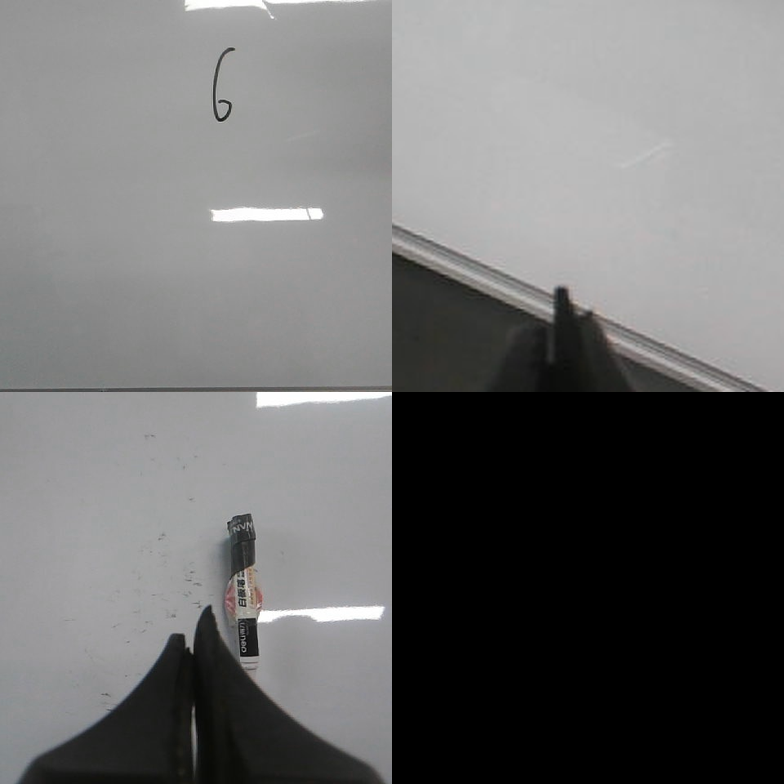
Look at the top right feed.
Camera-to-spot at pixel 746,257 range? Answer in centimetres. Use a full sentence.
The image puts the spot at pixel 746,257 at a depth of 42.3 centimetres.

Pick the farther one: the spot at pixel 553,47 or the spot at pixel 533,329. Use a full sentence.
Seen from the camera, of the spot at pixel 553,47 and the spot at pixel 533,329 the further one is the spot at pixel 553,47.

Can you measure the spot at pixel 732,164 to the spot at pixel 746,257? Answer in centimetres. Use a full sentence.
As the crow flies, the spot at pixel 732,164 to the spot at pixel 746,257 is 4.9 centimetres.

